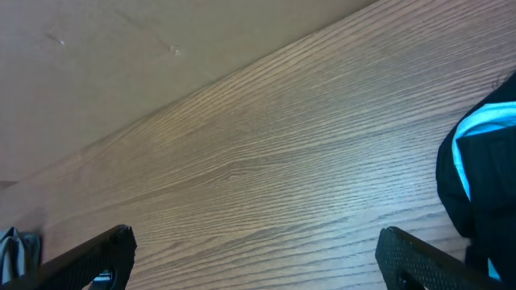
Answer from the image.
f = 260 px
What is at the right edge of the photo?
Black fabric with bright blue parts
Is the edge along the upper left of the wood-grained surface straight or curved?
It is a straight edge.
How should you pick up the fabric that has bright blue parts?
Pinch a raised fold gently between your fingers and lift slowly, so that it doesn't slip or snag.
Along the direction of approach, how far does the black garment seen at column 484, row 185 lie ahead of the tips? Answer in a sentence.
Counting only the direction the gripper points, the black garment seen at column 484, row 185 is ahead of the jaw tips by 11.3 centimetres.
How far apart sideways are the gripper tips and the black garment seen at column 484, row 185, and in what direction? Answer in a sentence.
Centering the tool tip on the black garment seen at column 484, row 185 calls for a sideways translation of 19.1 centimetres to the right.
